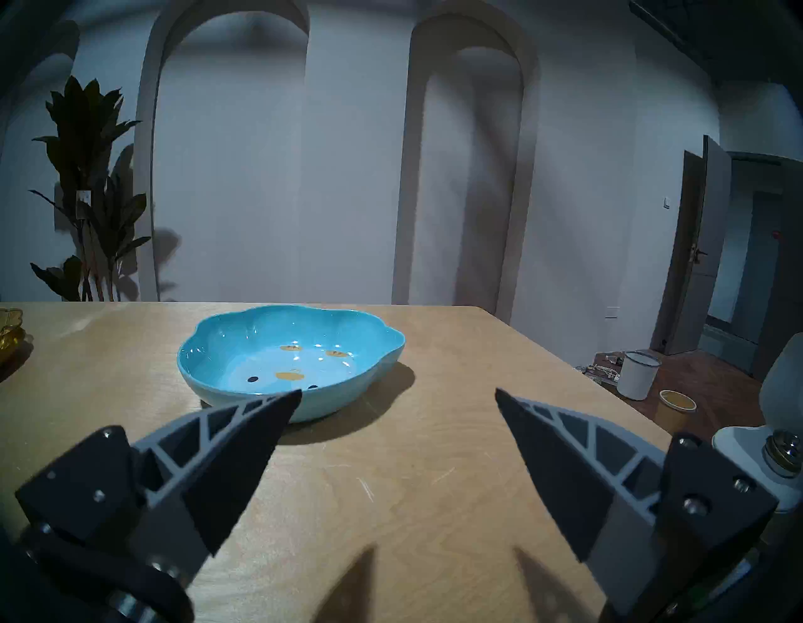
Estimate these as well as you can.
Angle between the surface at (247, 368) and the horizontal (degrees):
1 deg
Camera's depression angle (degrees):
17 deg
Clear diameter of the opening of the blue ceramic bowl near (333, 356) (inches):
8.5 in
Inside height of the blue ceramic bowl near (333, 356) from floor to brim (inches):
1.9 in
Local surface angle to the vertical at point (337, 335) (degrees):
25 deg
